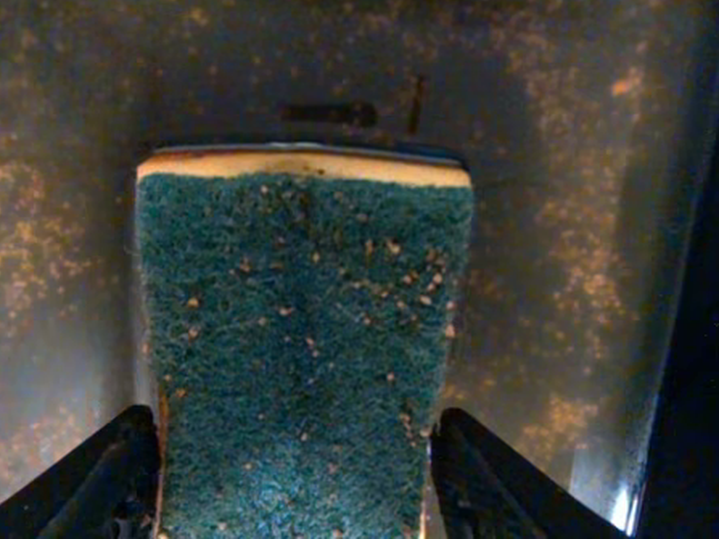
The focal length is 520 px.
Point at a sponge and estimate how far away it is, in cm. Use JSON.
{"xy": [303, 243], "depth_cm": 7.7}
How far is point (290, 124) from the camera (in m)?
0.102
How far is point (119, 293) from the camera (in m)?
0.108
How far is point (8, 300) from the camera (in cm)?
10.8
